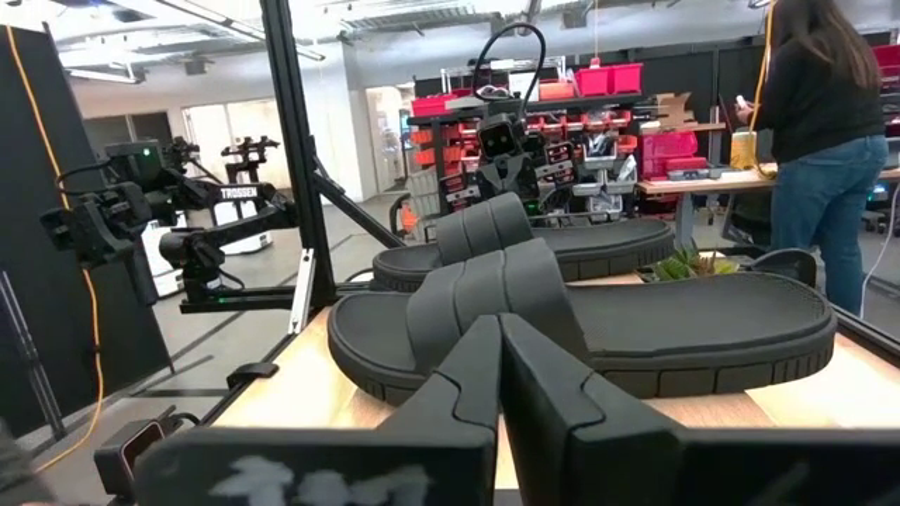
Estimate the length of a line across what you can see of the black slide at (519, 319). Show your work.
True size: about 29.0 cm
Endpoints: (328, 324), (832, 313)
Size in pixels = sqrt((832 - 328)^2 + (324 - 313)^2) = 504 px
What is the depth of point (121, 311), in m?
2.279
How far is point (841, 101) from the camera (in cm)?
149.3
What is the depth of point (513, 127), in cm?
61.2
